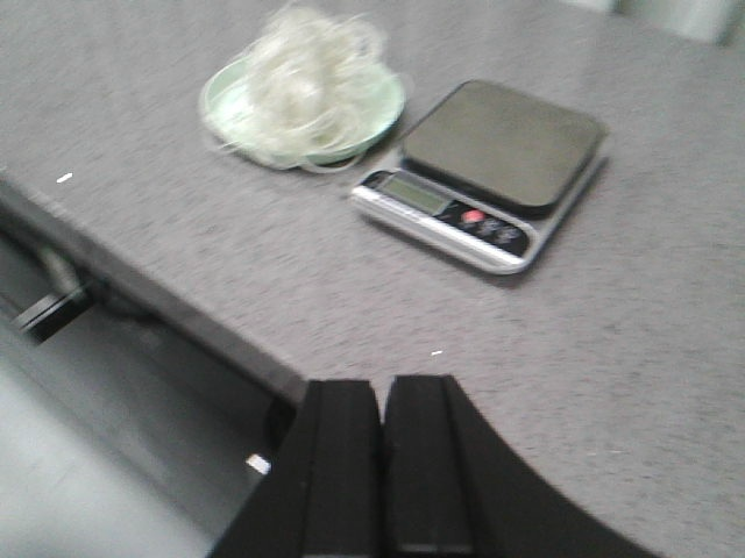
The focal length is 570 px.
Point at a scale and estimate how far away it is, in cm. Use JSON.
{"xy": [482, 180], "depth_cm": 43.6}
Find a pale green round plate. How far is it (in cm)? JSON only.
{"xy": [224, 104], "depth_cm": 54.4}
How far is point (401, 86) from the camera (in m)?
0.60
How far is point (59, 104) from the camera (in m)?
0.55
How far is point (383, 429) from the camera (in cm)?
9.8
